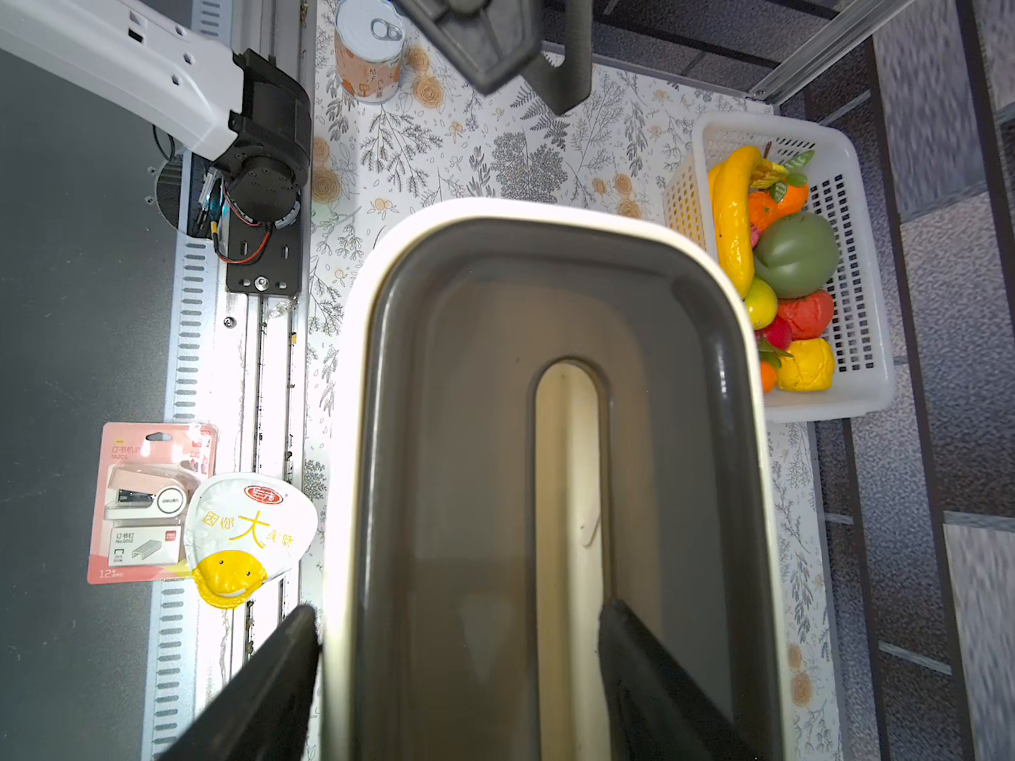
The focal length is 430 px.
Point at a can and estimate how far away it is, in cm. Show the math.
Position in the image: (370, 33)
Edge pixels: (335, 51), (403, 51)
Apparent size = 403 - 335 = 68 px
Actual size: about 7.3 cm
Distance = focal length * actual size / apparent size = 430 * 7.3 / 68 = 46.2 cm
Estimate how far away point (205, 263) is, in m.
0.44
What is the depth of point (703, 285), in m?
0.12
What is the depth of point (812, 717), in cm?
57.1
